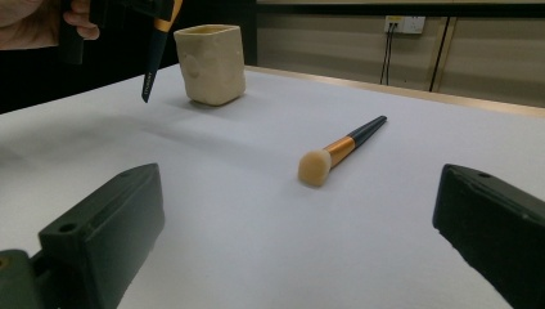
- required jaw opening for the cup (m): 0.097
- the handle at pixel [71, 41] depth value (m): 0.316
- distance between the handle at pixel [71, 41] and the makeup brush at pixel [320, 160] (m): 0.310
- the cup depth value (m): 0.387
